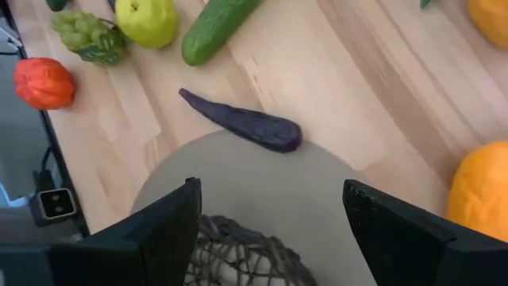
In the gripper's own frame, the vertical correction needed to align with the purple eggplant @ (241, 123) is 0.02m down.
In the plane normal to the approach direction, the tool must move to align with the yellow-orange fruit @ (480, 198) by 0.16m to the right and 0.05m down.
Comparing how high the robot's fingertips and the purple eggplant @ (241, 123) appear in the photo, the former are lower.
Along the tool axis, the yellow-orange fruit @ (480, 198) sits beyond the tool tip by 0.07m.
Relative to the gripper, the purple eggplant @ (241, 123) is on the left.
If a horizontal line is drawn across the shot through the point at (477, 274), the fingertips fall above it.
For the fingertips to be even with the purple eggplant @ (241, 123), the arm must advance 0.18m.
